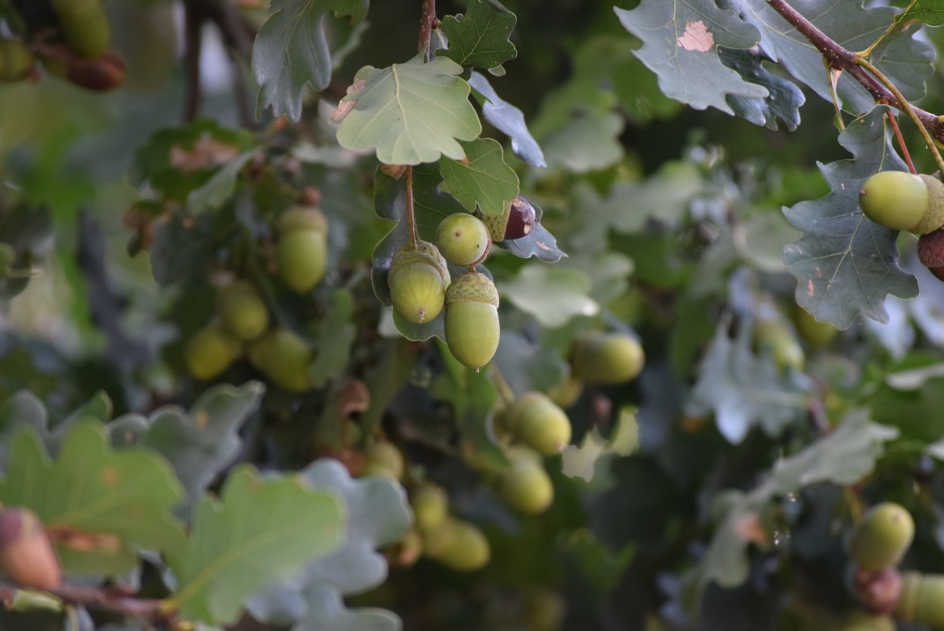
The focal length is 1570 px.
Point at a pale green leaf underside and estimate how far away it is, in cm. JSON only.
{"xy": [410, 112], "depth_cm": 39.8}
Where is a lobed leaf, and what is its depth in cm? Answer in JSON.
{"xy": [848, 237], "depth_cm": 43.3}
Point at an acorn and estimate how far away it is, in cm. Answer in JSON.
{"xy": [472, 318], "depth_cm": 41.2}
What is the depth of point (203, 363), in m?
0.62
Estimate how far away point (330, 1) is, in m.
0.44
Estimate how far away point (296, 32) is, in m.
0.44
